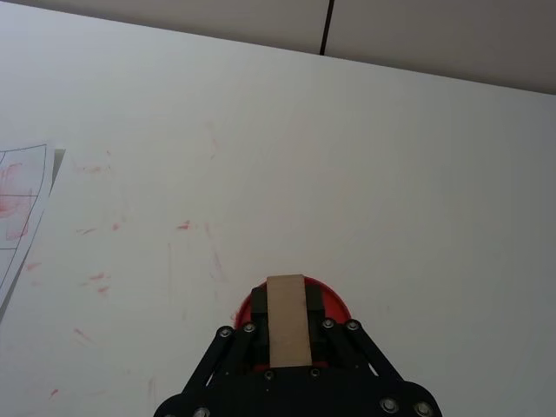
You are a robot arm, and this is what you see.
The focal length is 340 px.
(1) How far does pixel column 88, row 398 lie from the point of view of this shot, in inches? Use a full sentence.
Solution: Seen from the camera, pixel column 88, row 398 lies at a depth of 6.7 in.
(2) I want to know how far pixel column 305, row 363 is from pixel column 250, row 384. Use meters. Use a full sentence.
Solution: A straight line from pixel column 305, row 363 to pixel column 250, row 384 would be 0.035 m long.
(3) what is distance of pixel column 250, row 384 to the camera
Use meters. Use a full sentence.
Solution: Along the camera's viewing axis, pixel column 250, row 384 is 0.107 m out.
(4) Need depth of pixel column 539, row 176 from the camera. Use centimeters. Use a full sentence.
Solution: Pixel column 539, row 176 has a depth from the camera of 27.5 cm.
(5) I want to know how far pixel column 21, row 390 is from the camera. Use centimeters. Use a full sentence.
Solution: Relative to the camera, pixel column 21, row 390 sits at a depth of 16.9 cm.
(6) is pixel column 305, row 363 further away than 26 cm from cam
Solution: No.
